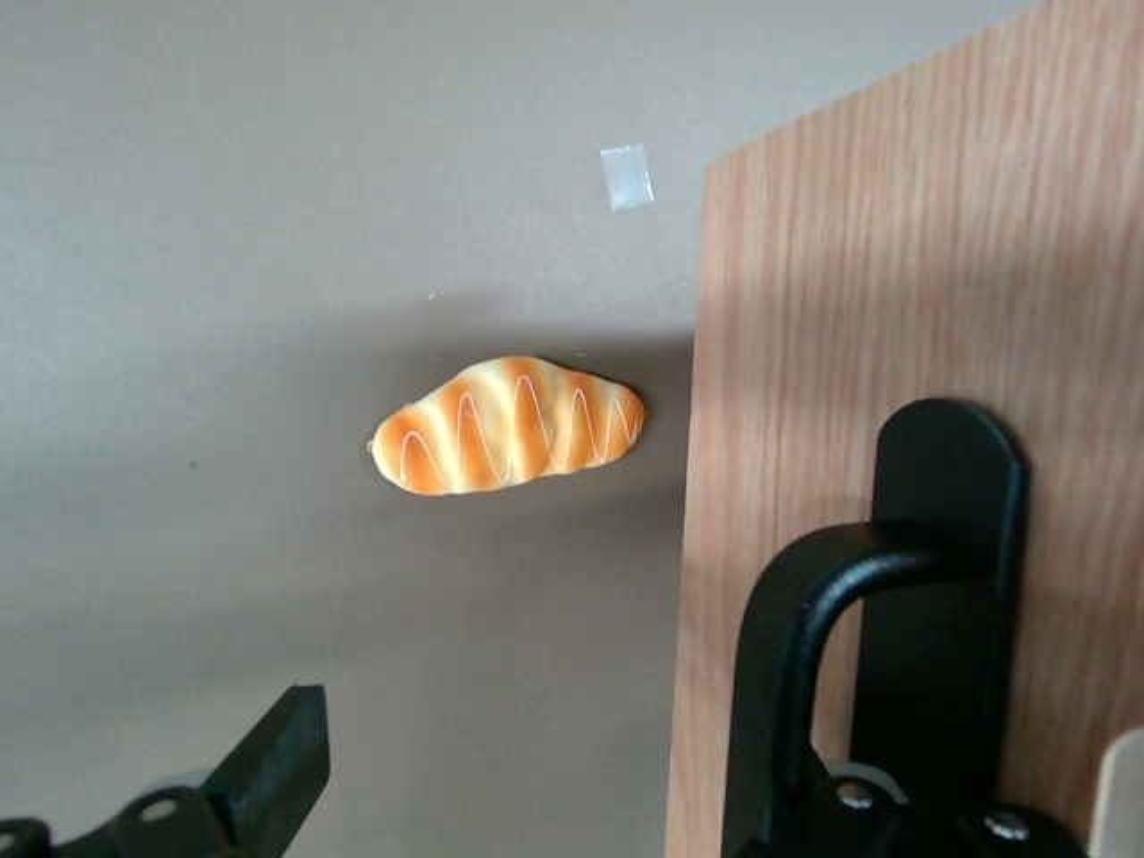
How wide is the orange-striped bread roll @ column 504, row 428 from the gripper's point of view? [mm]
My estimate is 61 mm.
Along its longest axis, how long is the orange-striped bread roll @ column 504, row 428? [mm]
I'd guess 133 mm.
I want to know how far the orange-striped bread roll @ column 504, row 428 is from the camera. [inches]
12.6 in, roughly.
